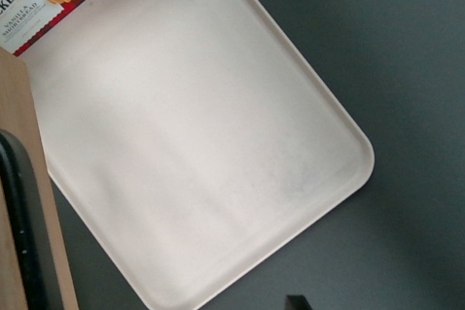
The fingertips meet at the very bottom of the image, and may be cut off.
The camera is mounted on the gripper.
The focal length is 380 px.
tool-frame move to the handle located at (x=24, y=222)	43 mm to the left; 43 mm up; 33 mm back.
